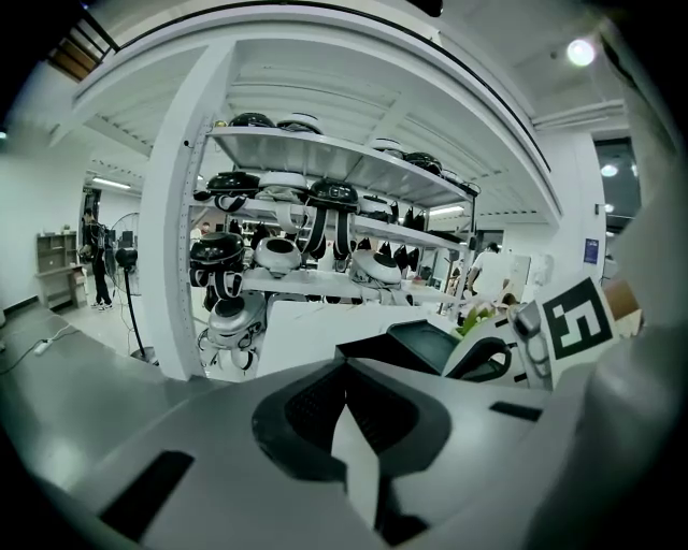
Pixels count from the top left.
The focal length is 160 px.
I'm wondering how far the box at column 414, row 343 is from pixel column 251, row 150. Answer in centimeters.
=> 136.2 cm
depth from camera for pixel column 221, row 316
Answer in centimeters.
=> 82.2 cm
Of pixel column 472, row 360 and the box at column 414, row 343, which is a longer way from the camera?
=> The box at column 414, row 343
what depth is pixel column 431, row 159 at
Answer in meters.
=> 0.948 m
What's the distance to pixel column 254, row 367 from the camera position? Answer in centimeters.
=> 86.2 cm
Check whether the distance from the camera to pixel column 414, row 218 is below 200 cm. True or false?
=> True
